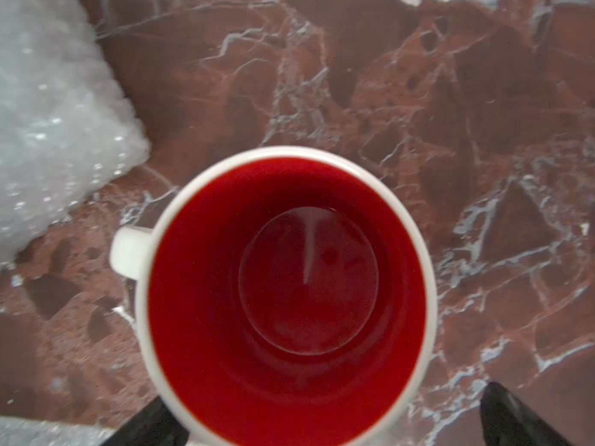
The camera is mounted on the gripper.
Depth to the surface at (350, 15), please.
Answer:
About 17.1 centimeters.
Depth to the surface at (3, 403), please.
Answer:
About 17.9 centimeters.
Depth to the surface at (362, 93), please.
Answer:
About 16.6 centimeters.
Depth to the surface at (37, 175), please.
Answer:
About 13.0 centimeters.
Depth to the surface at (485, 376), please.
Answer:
About 14.4 centimeters.
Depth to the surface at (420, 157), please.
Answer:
About 15.9 centimeters.
